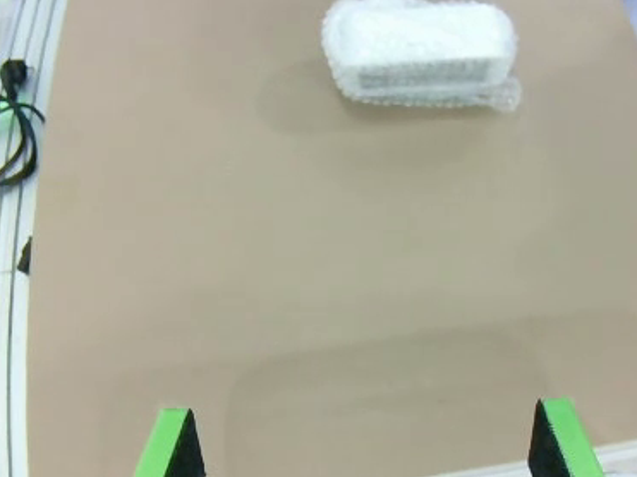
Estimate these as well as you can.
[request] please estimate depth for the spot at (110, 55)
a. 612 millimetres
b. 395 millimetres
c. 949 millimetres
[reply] a. 612 millimetres
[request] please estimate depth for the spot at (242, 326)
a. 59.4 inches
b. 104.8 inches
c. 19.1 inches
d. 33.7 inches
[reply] c. 19.1 inches
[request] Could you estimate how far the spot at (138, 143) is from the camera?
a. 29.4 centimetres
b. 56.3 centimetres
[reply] b. 56.3 centimetres
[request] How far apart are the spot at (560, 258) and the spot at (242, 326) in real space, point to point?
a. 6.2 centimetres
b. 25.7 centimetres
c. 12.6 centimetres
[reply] b. 25.7 centimetres
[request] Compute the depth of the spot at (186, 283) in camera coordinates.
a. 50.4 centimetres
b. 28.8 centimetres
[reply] a. 50.4 centimetres
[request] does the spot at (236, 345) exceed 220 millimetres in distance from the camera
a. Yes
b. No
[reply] a. Yes
